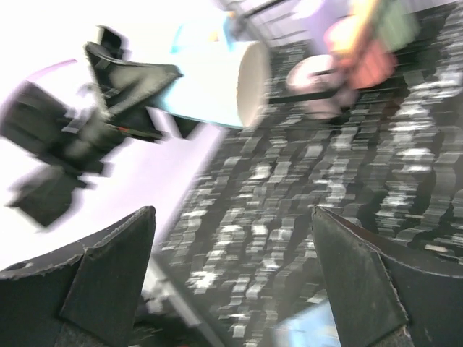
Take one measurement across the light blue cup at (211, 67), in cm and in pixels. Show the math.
Physical size ~ 9.6 cm
Opposite edges: (170, 55), (265, 83)
Size in pixels = sqrt((265 - 170)**2 + (83 - 55)**2) = 99 px
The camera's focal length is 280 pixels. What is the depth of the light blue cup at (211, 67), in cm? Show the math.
Depth = focal length * physical size / size in pixels = 280 * 9.6 / 99 = 27.2 cm
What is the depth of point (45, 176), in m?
0.337
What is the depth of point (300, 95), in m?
0.435
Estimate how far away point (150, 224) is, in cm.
14.2
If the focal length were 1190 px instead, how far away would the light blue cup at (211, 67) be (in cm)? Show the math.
Depth = focal length * physical size / size in pixels = 1190 * 9.6 / 99 = 115.4 cm
